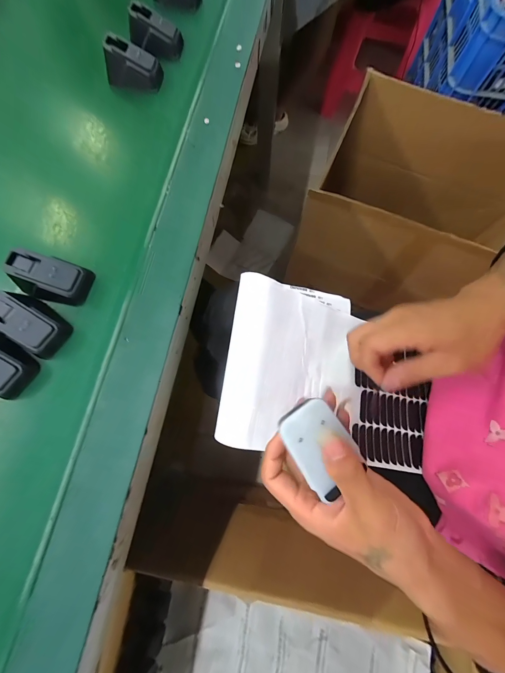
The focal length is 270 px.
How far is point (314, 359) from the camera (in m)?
0.29
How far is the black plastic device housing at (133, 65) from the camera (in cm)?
35.9
